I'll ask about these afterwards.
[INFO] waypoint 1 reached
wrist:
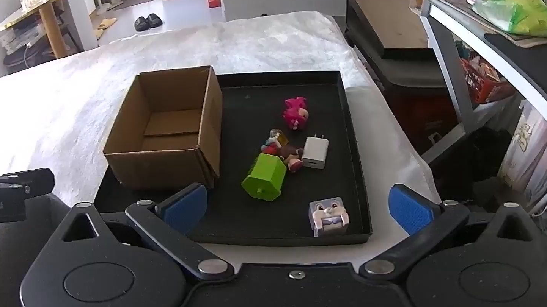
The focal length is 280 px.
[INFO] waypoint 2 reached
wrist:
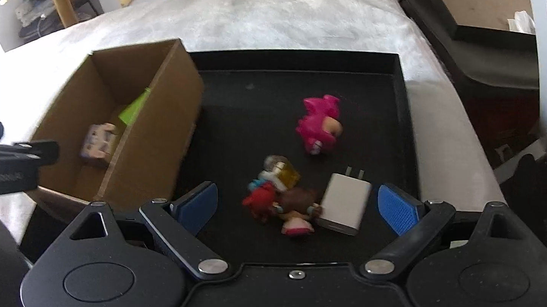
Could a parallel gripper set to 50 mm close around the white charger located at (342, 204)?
Yes
